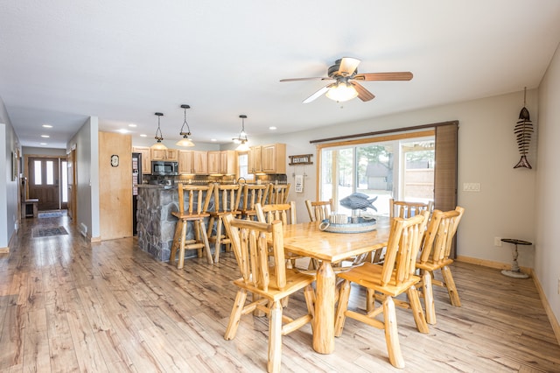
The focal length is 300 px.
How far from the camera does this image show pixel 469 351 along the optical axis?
2016mm

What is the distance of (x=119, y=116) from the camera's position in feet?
17.3

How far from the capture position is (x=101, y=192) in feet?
18.7

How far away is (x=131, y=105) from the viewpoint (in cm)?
445

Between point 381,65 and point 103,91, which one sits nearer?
point 381,65

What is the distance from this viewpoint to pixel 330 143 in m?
6.07

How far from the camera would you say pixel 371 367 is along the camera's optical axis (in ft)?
6.07

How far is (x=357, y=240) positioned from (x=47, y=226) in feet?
26.4

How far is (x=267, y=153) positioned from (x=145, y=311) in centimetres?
506

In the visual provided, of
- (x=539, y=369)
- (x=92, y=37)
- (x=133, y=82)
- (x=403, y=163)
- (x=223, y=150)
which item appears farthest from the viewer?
(x=223, y=150)

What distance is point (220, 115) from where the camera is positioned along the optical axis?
5129 millimetres

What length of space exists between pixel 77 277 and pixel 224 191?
2.07 m

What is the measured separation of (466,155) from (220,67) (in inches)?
140

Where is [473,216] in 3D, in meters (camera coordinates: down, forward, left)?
(0.42, 4.14, -2.71)

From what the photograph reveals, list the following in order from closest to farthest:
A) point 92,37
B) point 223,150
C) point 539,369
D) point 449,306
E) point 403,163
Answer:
point 539,369, point 92,37, point 449,306, point 403,163, point 223,150

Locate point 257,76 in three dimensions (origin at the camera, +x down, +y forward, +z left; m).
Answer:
(-1.18, 3.19, 0.24)

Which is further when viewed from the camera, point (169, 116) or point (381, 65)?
point (169, 116)

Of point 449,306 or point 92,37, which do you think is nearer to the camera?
point 92,37

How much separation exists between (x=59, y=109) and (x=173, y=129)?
7.32 feet

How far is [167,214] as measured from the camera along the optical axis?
4336 mm

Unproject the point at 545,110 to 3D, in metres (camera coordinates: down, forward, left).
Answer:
(-0.79, 3.11, -2.79)

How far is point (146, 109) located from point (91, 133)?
4.82 ft

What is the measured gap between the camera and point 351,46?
2473mm
